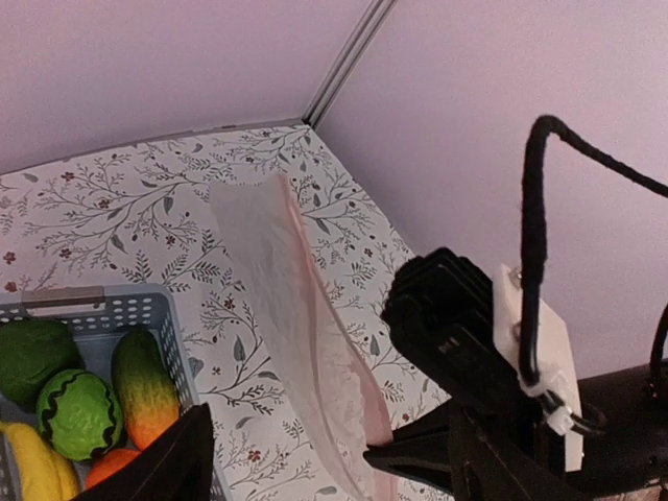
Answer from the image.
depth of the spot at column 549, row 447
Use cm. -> Around 8.7 cm
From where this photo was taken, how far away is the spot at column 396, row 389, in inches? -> Around 18.1 in
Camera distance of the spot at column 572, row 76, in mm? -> Around 422 mm
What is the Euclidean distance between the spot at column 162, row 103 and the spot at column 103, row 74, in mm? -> Around 122 mm
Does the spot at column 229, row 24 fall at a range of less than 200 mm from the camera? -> No
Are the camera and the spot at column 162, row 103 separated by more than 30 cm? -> Yes
